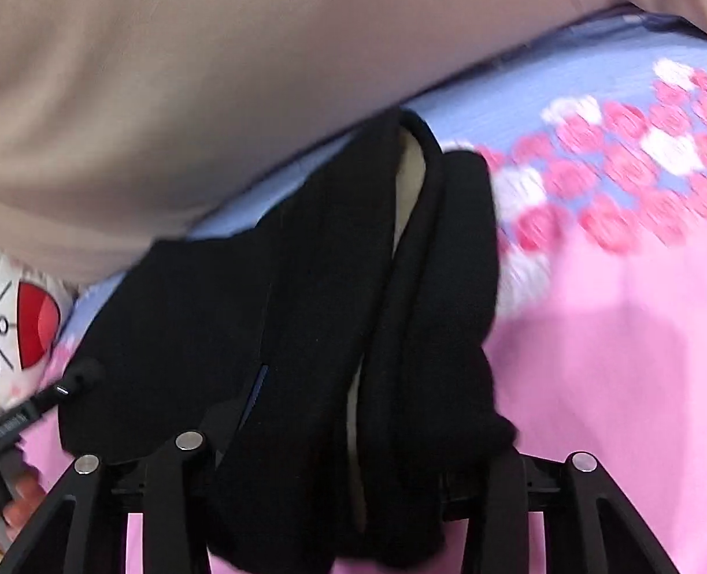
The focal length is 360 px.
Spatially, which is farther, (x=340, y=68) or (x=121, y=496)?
(x=340, y=68)

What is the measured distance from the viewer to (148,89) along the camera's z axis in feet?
0.637

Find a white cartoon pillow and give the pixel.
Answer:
[6, 312]

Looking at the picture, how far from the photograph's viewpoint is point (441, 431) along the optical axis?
85 mm

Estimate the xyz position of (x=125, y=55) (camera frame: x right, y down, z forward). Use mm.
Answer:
(-154, -158, 166)

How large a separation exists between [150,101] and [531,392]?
0.293m

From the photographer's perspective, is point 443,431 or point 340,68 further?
point 340,68

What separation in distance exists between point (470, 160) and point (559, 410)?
139mm

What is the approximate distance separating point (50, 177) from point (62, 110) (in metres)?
0.099

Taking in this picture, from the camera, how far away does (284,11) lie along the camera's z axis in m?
0.165

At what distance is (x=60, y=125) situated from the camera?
0.648 ft

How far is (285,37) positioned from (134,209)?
0.270m

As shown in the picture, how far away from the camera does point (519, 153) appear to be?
19.3 centimetres

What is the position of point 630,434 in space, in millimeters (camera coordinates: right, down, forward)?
(99, 53, 90)

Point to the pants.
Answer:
(364, 329)

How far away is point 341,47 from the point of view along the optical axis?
19.9 cm

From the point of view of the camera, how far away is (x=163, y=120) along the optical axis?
0.732ft

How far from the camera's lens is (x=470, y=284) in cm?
13.3

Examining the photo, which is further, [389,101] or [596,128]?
[389,101]
